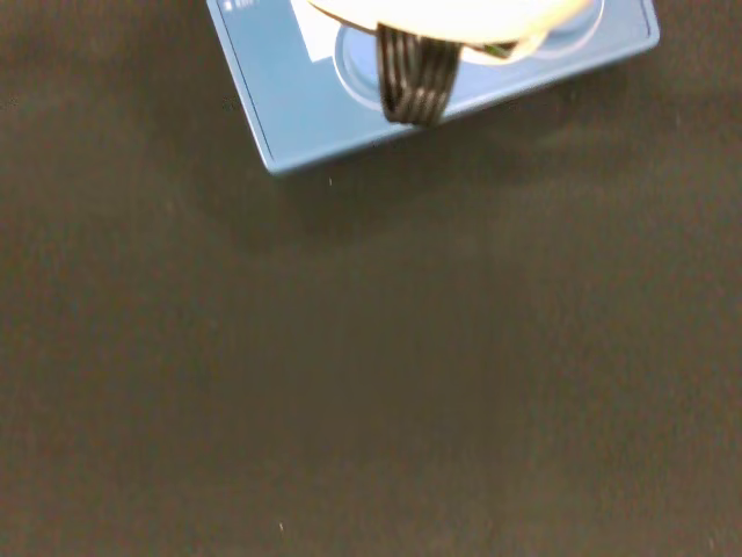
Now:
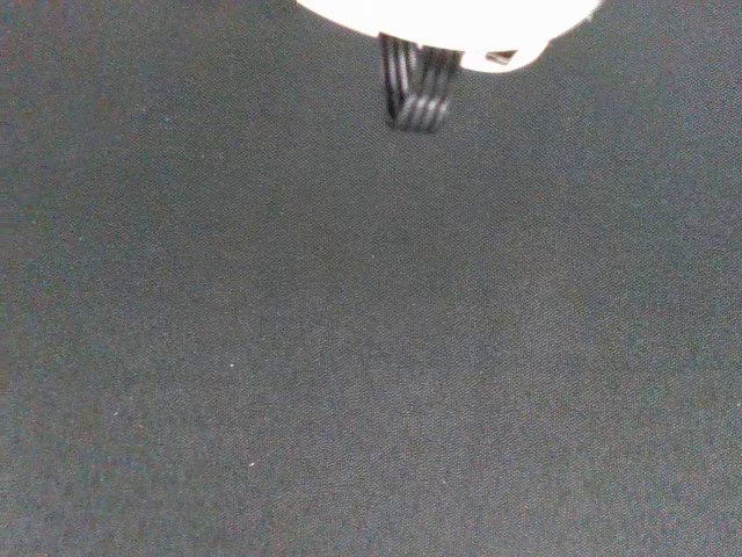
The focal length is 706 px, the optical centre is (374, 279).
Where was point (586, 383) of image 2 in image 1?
[579, 534]
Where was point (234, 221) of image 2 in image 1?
[280, 407]
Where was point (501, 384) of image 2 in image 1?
[507, 539]
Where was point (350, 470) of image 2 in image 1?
out of view
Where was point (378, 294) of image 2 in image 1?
[398, 463]
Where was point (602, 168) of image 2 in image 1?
[570, 352]
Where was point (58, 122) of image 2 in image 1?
[144, 337]
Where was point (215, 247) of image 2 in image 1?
[264, 430]
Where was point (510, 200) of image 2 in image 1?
[500, 380]
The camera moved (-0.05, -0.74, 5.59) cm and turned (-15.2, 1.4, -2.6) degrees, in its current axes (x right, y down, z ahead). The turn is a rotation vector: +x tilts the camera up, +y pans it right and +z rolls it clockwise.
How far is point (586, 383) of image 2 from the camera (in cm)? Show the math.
Match in image 1: (579, 534)
Lens distortion: small
Corrected for the turn = (579, 534) rotated by (15.2, -1.4, 2.6) degrees = (542, 344)
Disparity in x = 542 - 586 = -44 px
Pixels from centre = 542 - 374 = 168 px
Depth = (focal length * move right - pixels from centre * move ahead) / disparity = (706 * (-0.05) - 168 * 5.59) / (-44) = (-35.3 - 939.12) / (-44) = -974.42 / (-44) = 22.1 cm
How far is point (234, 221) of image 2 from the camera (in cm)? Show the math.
Match in image 1: (280, 407)
Lens distortion: small
Corrected for the turn = (280, 407) rotated by (15.2, -1.4, 2.6) degrees = (262, 214)
Disparity in x = 262 - 234 = 28 px
Pixels from centre = 262 - 374 = -112 px
Depth = (focal length * move right - pixels from centre * move ahead) / disparity = (706 * (-0.05) - (-112) * 5.59) / 28 = (-35.3 - (-626.08)) / 28 = 590.78 / 28 = 21.1 cm
